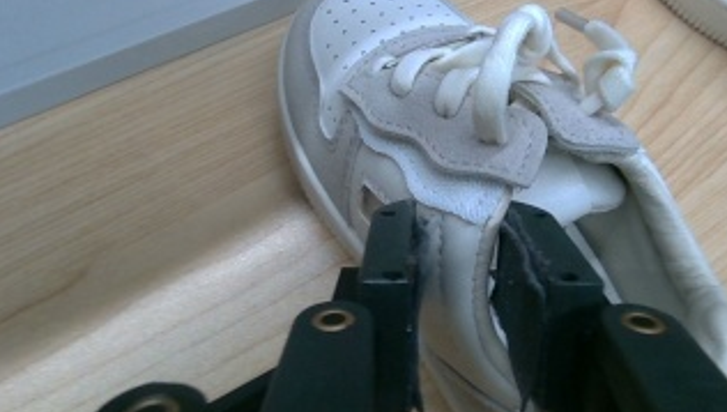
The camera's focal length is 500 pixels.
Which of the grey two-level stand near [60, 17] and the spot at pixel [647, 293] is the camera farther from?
Looking at the grey two-level stand near [60, 17] and the spot at pixel [647, 293], the one further back is the grey two-level stand near [60, 17].

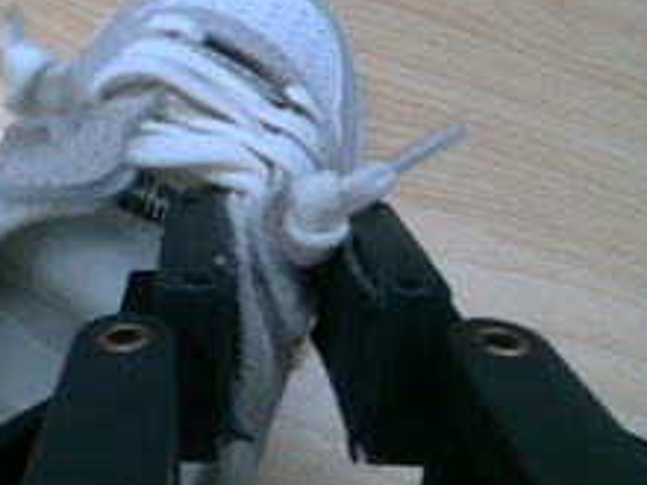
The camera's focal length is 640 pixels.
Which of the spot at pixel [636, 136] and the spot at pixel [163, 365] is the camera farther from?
Looking at the spot at pixel [636, 136] and the spot at pixel [163, 365], the one further back is the spot at pixel [636, 136].

